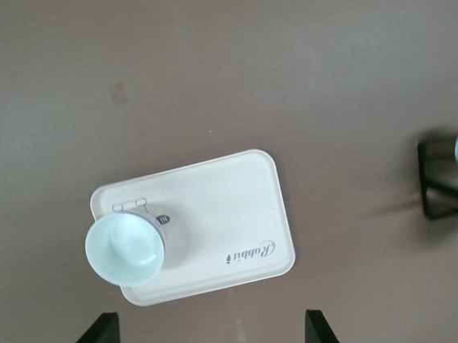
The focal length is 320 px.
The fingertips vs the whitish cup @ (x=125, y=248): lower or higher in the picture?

lower

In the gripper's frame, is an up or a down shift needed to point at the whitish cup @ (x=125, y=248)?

down

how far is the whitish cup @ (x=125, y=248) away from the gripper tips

15.5 inches

